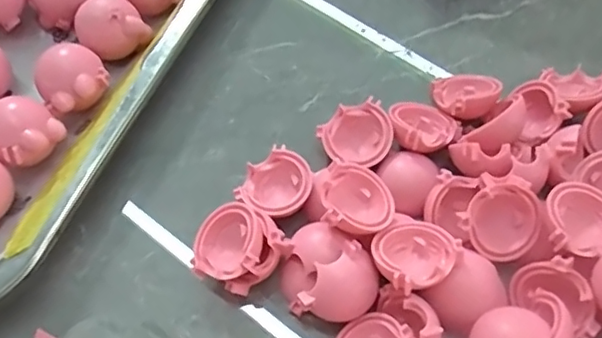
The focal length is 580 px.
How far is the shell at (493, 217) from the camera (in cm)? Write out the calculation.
Edge pixels: (507, 174), (506, 262)
True size ≈ 3.4 cm
Apparent size = √((507 - 506)² + (262 - 174)²) = 88 px
Distance from the camera = focal length · true size / apparent size = 580 · 3.4 / 88 = 22.4 cm
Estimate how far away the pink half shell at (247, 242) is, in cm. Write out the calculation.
Edge pixels: (264, 214), (212, 278)
True size ≈ 3.2 cm
Apparent size = √((264 - 212)² + (278 - 214)²) = 82 px
Distance from the camera = focal length · true size / apparent size = 580 · 3.2 / 82 = 22.6 cm
